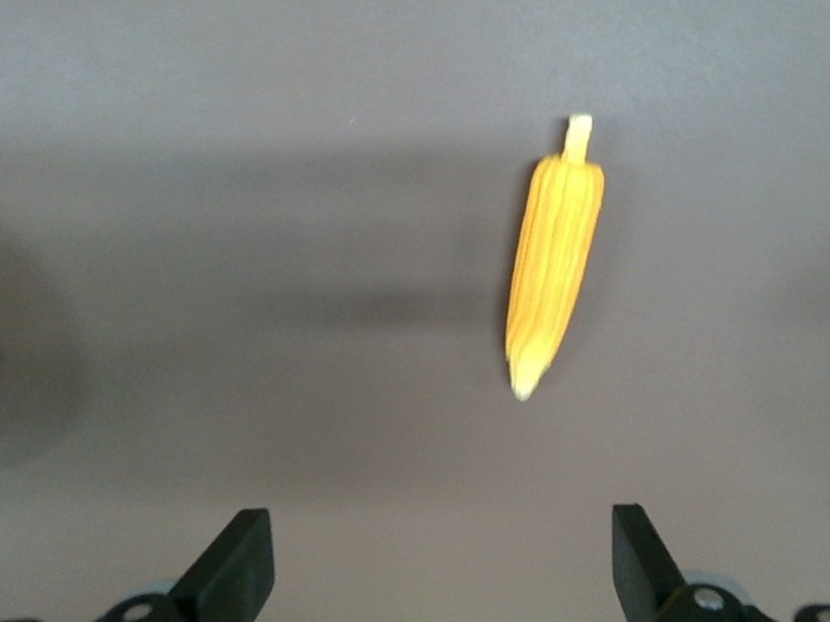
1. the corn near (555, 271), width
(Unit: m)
about 0.049 meters
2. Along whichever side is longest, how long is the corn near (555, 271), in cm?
about 21.2 centimeters
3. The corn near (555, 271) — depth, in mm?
about 391 millimeters
